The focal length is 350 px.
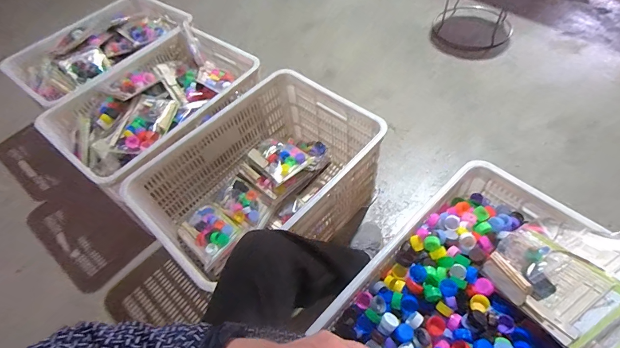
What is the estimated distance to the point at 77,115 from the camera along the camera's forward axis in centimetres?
104.4

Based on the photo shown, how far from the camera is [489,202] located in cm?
84.1

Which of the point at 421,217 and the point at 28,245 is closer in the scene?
the point at 421,217

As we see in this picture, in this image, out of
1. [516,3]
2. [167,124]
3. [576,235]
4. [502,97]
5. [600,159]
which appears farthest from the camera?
[516,3]

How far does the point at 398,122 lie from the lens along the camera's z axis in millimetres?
1315

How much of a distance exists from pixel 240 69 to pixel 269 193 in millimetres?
444

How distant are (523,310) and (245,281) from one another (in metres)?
0.498

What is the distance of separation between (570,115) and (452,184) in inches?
29.44

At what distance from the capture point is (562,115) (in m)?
1.205

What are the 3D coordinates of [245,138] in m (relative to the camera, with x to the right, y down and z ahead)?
(-0.205, -0.114, 1.118)

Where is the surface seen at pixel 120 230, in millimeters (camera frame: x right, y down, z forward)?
(-608, 183, 1118)

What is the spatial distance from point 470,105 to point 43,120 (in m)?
1.413

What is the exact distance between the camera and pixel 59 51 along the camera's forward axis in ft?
3.823

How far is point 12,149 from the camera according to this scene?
1374 mm

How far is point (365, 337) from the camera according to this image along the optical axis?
0.676 meters

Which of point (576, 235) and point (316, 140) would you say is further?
point (316, 140)

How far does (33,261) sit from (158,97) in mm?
682

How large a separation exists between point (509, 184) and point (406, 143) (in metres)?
0.486

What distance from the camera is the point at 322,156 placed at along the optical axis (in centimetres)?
111.7

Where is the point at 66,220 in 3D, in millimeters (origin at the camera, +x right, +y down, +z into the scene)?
(-802, 154, 1147)

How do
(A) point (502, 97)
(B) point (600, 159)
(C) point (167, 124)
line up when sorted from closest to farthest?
(C) point (167, 124), (B) point (600, 159), (A) point (502, 97)

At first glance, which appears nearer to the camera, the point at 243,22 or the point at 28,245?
the point at 28,245

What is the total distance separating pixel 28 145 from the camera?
1391 mm
